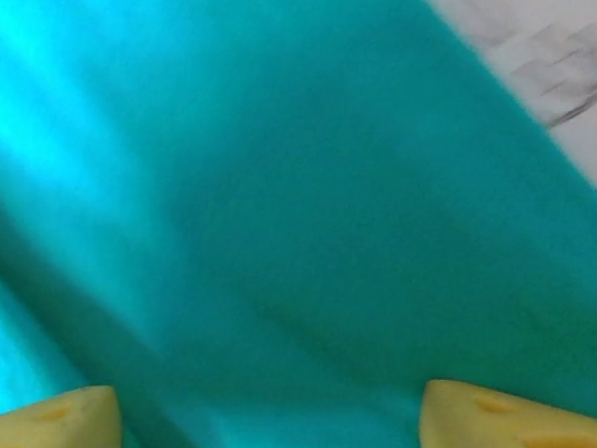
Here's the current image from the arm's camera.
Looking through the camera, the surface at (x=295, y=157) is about 3.7 in away.
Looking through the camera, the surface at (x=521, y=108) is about 3.4 in away.
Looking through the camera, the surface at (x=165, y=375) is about 4.2 in away.
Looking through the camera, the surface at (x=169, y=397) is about 4.2 in away.
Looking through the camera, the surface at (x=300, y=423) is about 4.0 in away.
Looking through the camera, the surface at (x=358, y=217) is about 3.7 in away.
